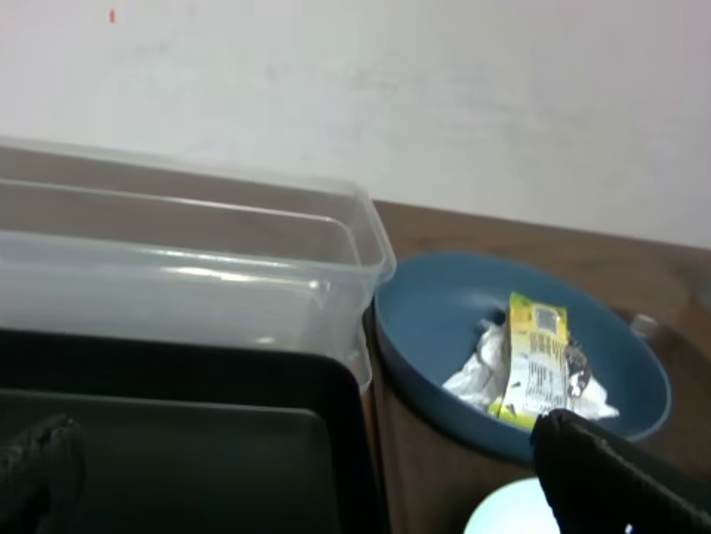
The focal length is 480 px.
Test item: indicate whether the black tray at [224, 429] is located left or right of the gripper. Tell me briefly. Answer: Confirmed: left.
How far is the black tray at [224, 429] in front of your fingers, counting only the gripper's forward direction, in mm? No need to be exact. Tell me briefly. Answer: Around 147 mm forward.
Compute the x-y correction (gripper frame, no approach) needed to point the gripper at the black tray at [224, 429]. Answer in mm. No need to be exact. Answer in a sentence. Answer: Shift 49 mm left and 143 mm down.
